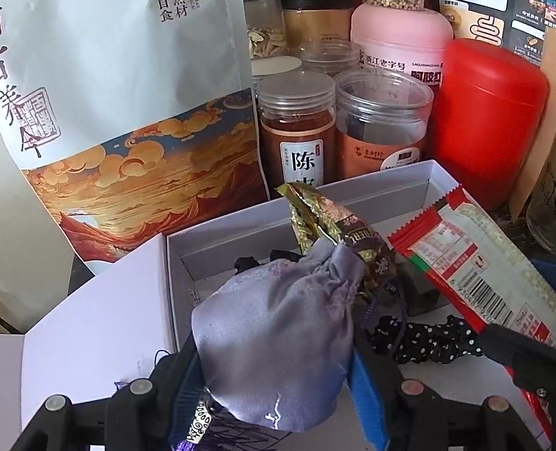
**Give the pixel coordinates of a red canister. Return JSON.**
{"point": [487, 120]}

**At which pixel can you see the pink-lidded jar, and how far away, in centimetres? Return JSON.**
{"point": [401, 33], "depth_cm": 21.9}

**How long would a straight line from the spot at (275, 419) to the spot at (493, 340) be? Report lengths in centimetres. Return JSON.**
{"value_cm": 9.1}

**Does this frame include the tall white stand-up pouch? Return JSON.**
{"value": true}

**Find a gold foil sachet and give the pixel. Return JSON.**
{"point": [322, 219]}

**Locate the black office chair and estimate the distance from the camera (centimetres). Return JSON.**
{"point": null, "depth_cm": null}

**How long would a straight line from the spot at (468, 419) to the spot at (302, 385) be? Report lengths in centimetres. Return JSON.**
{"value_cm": 5.4}

